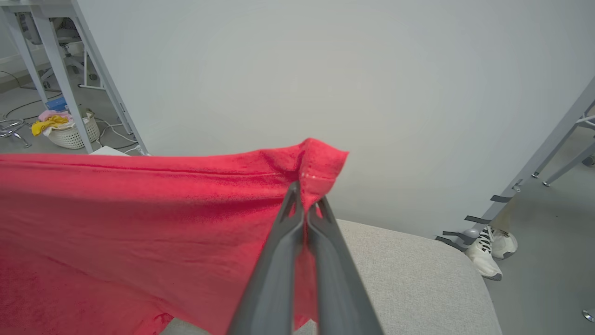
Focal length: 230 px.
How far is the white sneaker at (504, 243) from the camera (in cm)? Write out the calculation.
Physical size ≈ 9.5 cm
Opposite edges: (492, 244), (517, 243)
Size in the image = sqrt((517 - 492)^2 + (244 - 243)^2) = 25 px
Distance = focal length * physical size / size in the image = 230 * 9.5 / 25 = 87.4 cm
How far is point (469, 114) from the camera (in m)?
0.472
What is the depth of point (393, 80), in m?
0.474
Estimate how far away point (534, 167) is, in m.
0.498
